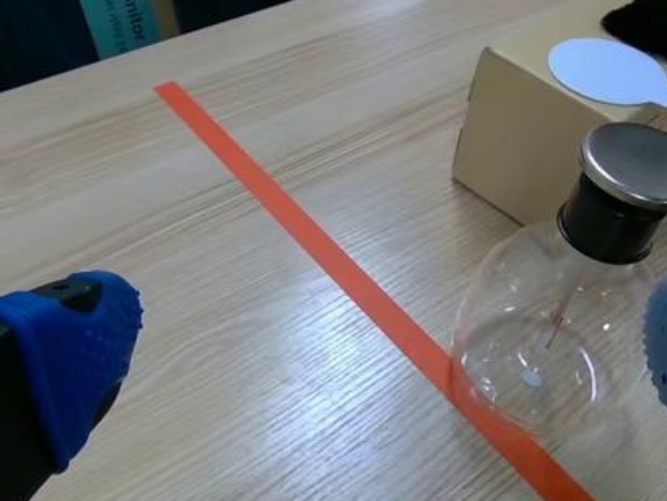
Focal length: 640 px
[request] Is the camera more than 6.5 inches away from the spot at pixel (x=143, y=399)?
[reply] yes
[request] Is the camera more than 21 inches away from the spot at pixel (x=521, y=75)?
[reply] no
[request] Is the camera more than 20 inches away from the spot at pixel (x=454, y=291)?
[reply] no
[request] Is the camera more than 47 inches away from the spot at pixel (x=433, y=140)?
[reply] no
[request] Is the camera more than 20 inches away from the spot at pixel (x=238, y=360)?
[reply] no
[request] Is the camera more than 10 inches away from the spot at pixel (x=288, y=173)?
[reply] yes
